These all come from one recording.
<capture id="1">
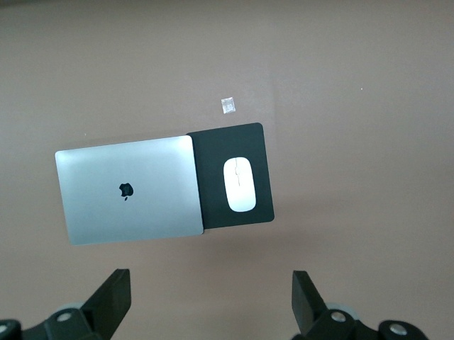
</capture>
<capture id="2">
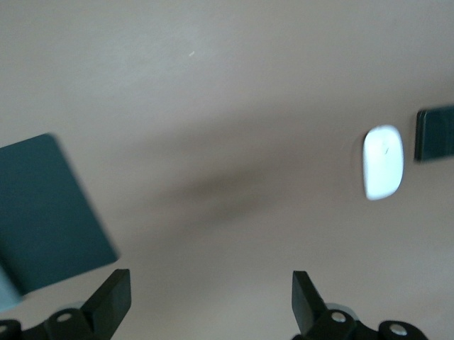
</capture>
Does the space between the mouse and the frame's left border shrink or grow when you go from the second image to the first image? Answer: shrink
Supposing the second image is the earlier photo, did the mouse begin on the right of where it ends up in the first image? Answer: yes
